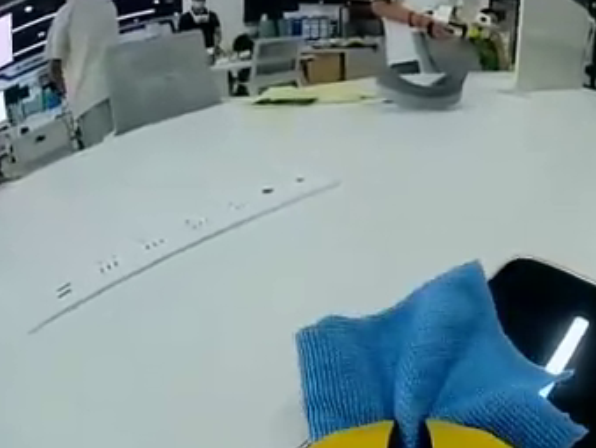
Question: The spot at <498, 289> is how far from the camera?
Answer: 179 millimeters.

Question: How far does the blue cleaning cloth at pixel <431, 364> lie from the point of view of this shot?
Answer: 116 millimeters.

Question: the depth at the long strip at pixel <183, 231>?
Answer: 300 millimeters.

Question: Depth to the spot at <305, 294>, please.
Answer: 209 millimeters.

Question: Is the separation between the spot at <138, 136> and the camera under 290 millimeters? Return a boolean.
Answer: False

